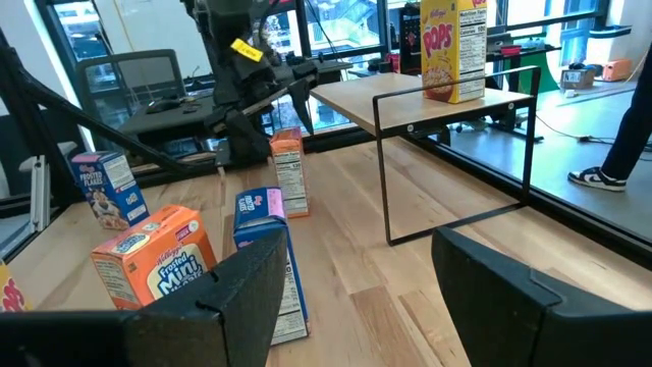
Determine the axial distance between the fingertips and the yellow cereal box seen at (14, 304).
~126 millimeters

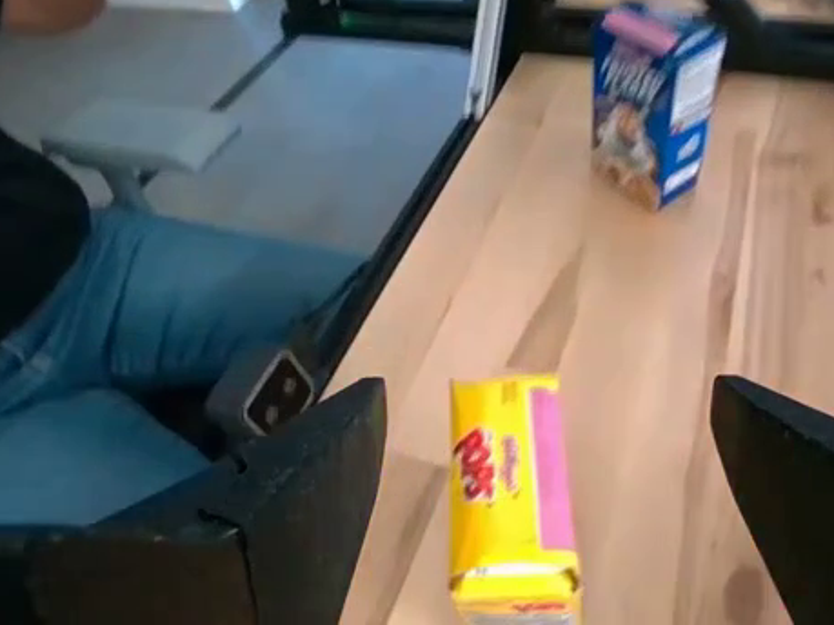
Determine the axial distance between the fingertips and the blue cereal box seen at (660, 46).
~284 millimeters

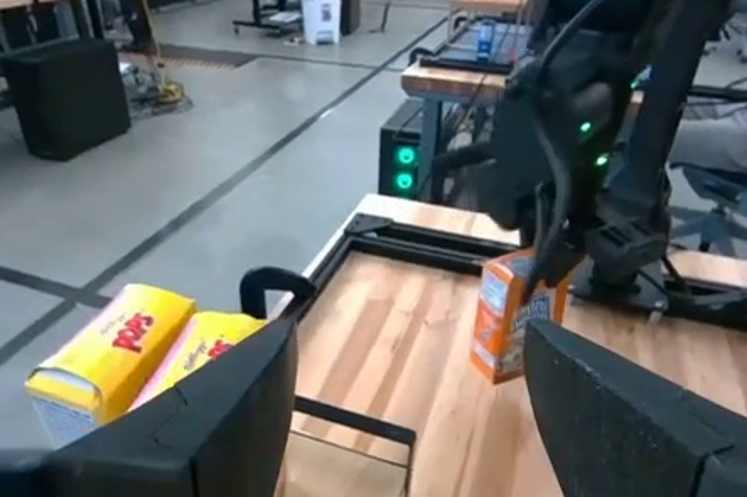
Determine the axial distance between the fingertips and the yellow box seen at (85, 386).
~93 millimeters

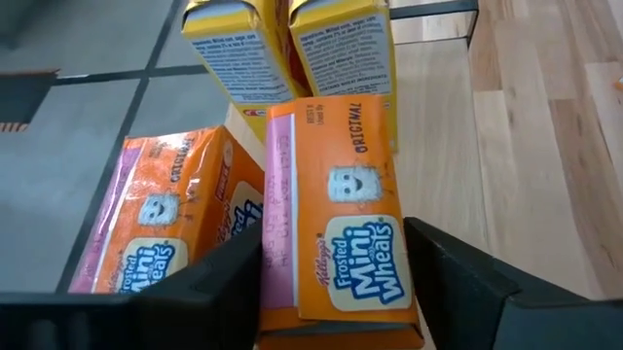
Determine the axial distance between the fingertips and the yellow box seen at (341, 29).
~43 millimeters

